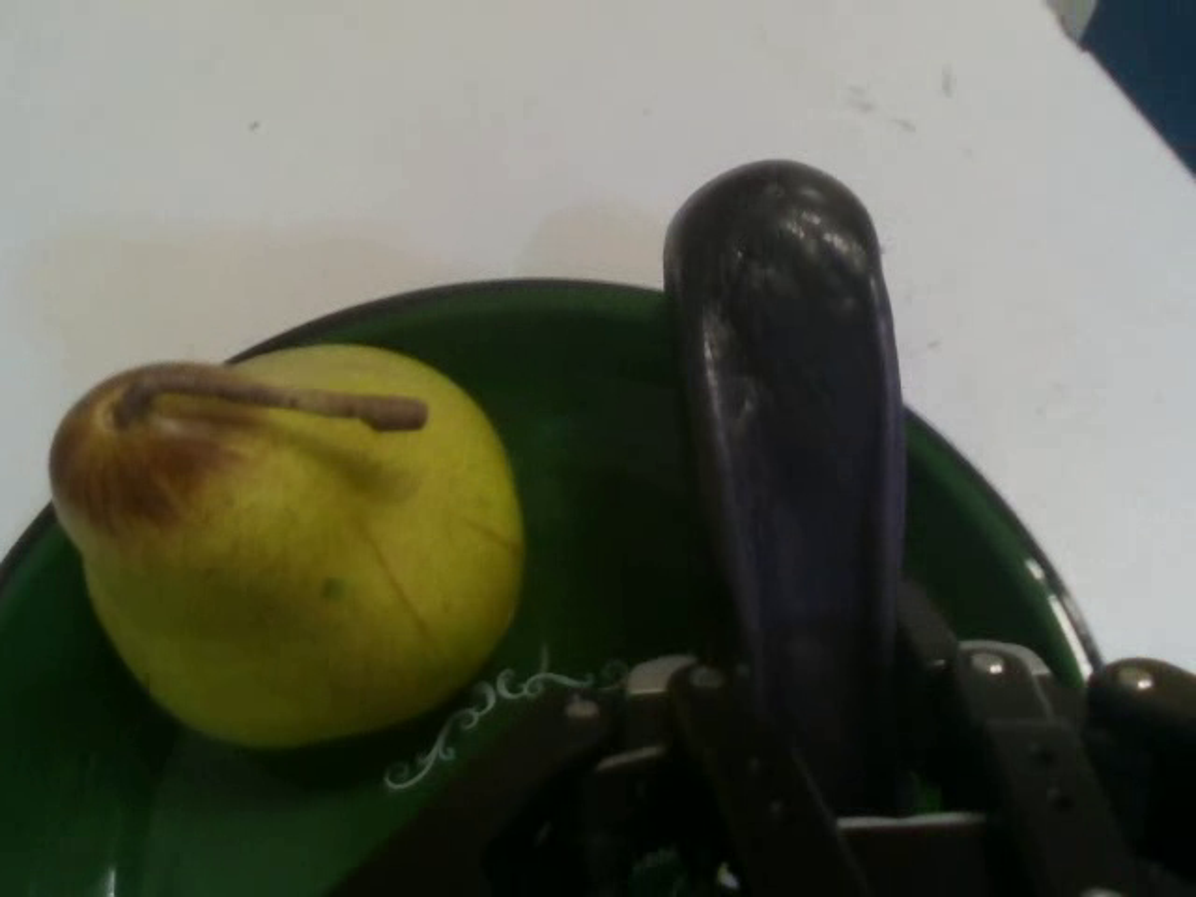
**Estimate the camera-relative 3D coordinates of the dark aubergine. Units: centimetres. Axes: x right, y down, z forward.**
(2.8, 0.1, 16.5)

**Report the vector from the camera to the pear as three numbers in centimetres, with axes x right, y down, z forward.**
(-4.7, 1.5, 17.6)

